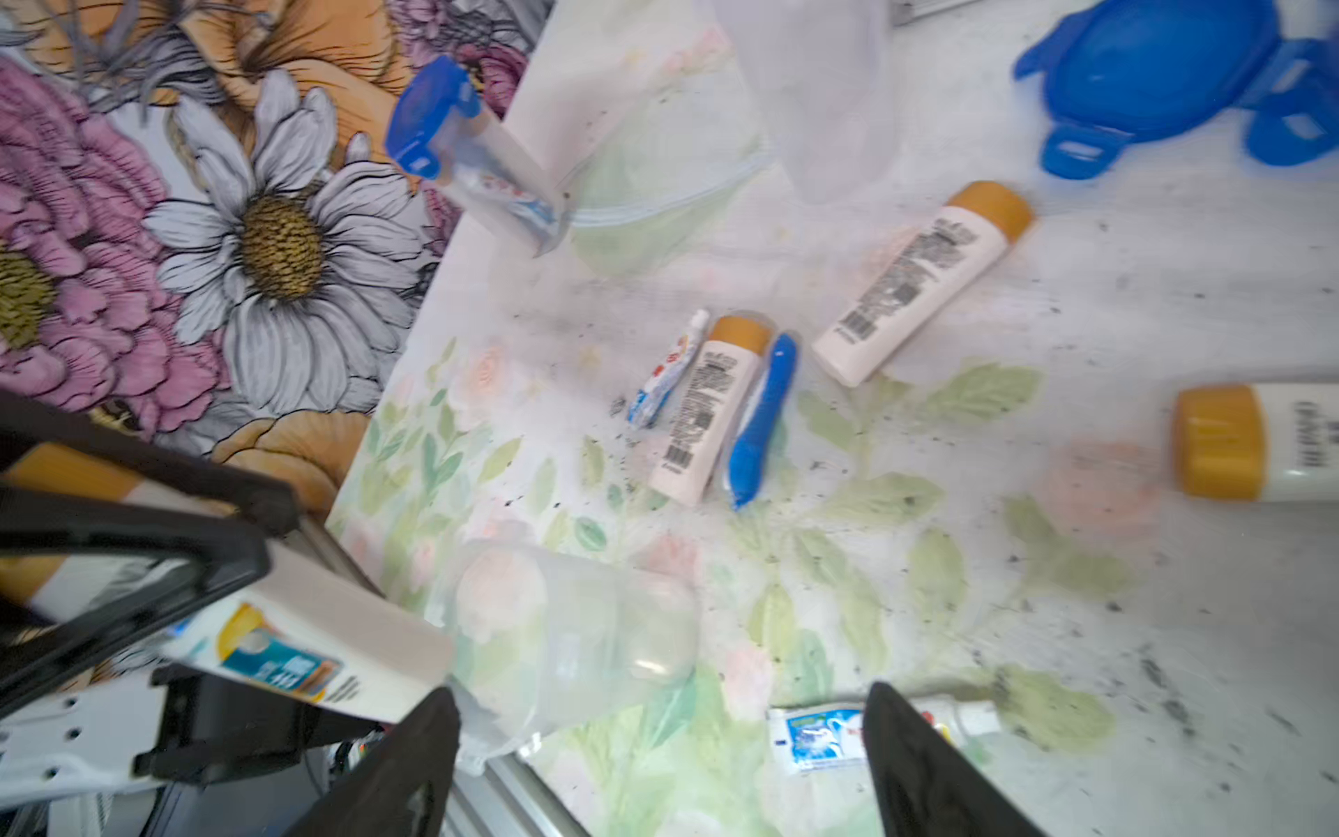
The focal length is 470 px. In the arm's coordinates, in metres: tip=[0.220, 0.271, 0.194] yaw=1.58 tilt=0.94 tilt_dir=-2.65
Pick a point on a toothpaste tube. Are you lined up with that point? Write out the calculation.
Toothpaste tube: at (818, 739)
Going straight down, the gripper lands at: (849, 651)
Error right in the image ≈ -0.017 m
Error up in the image ≈ -0.037 m
Image right, in the arm's axes = (cos(yaw), sin(yaw)) = (cos(1.58), sin(1.58)) = (-0.009, 1.000)
Image up, in the arm's axes = (-sin(yaw), cos(yaw)) = (-1.000, -0.009)
Move = error right · image right + error up · image up = -0.017 · (-0.009, 1.000) + (-0.037) · (-1.000, -0.009) = (0.037, -0.017) m
New position = tip + move = (0.220, 0.271) + (0.037, -0.017) = (0.257, 0.254) m
Length of the move = √(0.037² + (-0.017)²) = 0.041 m
Lined up (within 0.02 m)? 0.041 ≥ 0.02, so no
